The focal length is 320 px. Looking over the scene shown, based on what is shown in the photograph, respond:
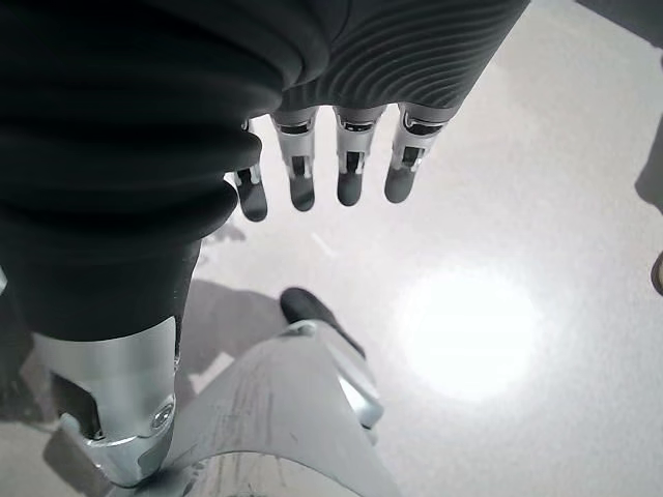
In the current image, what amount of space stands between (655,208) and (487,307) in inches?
13.27

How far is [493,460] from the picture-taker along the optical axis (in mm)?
557

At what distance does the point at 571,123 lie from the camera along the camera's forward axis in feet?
1.88

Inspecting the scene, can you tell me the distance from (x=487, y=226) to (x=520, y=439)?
37.7cm

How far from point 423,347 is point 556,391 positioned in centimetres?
23.4

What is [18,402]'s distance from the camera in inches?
25.03

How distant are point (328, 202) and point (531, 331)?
43.5cm

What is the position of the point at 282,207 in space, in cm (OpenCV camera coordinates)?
(-9.0, -9.0, 63.1)

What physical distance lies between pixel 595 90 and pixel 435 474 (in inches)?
29.63

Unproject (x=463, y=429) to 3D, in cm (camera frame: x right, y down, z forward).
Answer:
(24.3, 31.4, 56.7)

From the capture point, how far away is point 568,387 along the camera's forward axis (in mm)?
548

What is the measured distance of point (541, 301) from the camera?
56.2cm

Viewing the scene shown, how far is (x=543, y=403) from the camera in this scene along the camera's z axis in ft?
1.81

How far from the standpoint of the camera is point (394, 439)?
22.85 inches

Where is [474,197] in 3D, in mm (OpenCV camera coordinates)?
(273, -103, 587)

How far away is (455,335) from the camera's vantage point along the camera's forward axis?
0.58 m

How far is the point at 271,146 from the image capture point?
641mm

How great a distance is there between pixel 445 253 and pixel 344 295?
20.5cm
